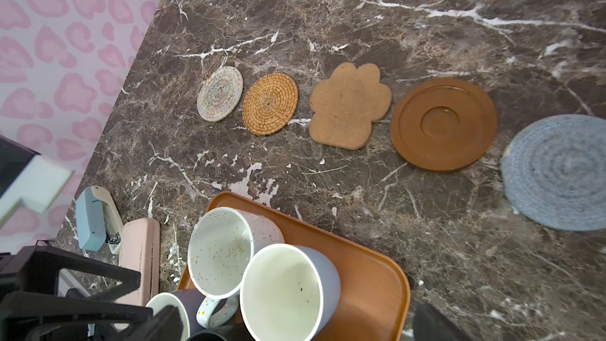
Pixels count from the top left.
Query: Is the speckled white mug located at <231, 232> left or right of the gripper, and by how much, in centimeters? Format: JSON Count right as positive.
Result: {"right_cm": -7.8}
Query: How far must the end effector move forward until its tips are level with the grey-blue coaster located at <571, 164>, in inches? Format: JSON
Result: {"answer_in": 5.8}
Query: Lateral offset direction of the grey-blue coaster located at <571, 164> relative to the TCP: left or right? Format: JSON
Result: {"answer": "right"}
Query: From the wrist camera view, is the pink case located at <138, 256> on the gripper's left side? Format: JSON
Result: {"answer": true}
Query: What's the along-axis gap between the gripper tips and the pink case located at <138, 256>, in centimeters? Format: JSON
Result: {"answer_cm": 24.9}
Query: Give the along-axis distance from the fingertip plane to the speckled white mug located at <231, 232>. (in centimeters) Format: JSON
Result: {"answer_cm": 18.4}
